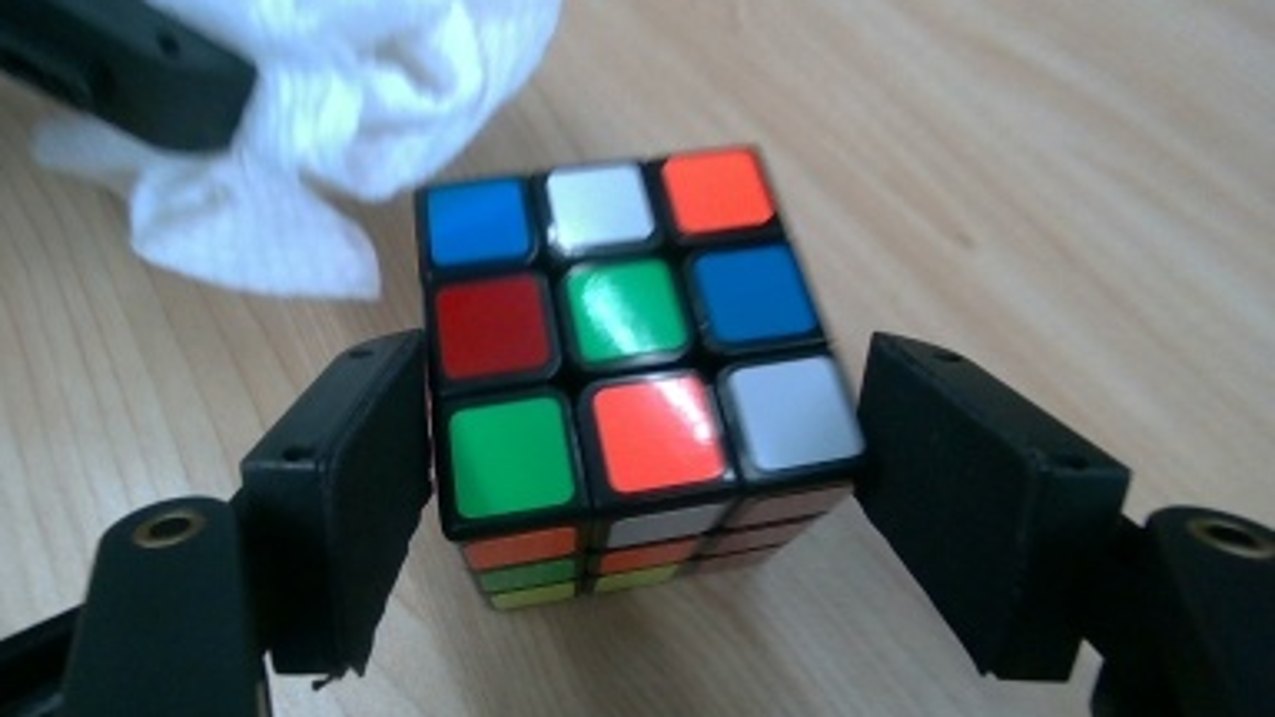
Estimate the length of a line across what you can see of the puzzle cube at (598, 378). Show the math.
Actual size ≈ 4.7 cm
Endpoints: (431, 401), (830, 348)
Size in the image = sqrt((830 - 431)^2 + (401 - 348)^2) = 403 px
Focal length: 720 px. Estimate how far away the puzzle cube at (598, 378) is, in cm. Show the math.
Distance = focal length * actual size / size in the image = 720 * 4.7 / 403 = 8.4 cm
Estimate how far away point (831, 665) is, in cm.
13.2
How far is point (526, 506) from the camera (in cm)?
7.7
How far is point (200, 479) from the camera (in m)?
0.147
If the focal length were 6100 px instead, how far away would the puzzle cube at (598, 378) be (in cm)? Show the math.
Distance = focal length * actual size / size in the image = 6100 * 4.7 / 403 = 71.1 cm
